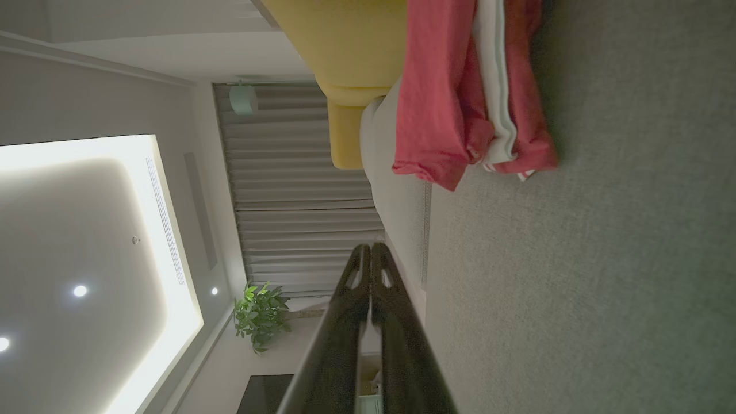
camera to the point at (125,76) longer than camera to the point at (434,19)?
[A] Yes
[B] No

[A]

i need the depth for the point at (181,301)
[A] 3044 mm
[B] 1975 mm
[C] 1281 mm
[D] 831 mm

[A]

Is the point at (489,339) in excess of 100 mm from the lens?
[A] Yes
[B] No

[A]

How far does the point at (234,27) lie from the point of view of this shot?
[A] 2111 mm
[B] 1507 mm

[B]

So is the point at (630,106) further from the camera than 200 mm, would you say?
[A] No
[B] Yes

[A]

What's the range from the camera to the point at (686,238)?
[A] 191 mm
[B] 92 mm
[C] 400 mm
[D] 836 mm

[B]

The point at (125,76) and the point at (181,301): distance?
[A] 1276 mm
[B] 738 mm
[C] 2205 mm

[C]

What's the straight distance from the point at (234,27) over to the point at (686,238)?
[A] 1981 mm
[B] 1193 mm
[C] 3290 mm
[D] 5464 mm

[A]

